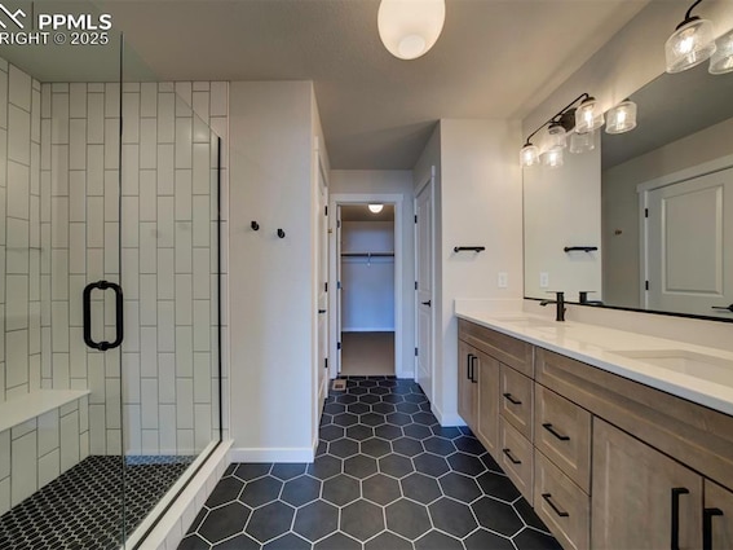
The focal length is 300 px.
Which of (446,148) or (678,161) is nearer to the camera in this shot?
(678,161)

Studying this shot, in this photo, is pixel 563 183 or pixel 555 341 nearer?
pixel 555 341

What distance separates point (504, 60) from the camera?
66.7 inches

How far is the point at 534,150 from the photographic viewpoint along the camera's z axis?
2.13 meters

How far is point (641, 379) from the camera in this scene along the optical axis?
0.83 meters

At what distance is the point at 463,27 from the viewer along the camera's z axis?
57.6 inches

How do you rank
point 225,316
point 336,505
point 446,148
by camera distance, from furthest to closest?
point 446,148 > point 225,316 > point 336,505

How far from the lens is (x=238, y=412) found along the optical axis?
1.91 m

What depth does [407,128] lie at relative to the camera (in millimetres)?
2491

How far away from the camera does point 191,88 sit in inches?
75.5

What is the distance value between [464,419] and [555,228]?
4.95ft

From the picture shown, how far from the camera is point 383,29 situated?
3.56 ft

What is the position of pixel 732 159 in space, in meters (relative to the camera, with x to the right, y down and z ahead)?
(1.34, -0.42, 1.09)

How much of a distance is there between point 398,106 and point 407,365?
8.47ft

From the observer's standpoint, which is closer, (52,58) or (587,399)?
(587,399)

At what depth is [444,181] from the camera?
2.34m

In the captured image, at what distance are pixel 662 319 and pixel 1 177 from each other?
135 inches

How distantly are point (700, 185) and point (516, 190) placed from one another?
1.21 metres

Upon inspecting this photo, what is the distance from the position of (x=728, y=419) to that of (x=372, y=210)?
4272 mm

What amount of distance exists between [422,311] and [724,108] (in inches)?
90.1

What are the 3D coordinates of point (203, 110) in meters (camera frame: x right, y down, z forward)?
(-1.06, -1.07, 1.92)

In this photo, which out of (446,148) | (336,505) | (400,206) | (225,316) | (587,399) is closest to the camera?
(587,399)

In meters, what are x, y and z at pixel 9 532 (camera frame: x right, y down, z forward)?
(-1.63, 1.18, 1.33)
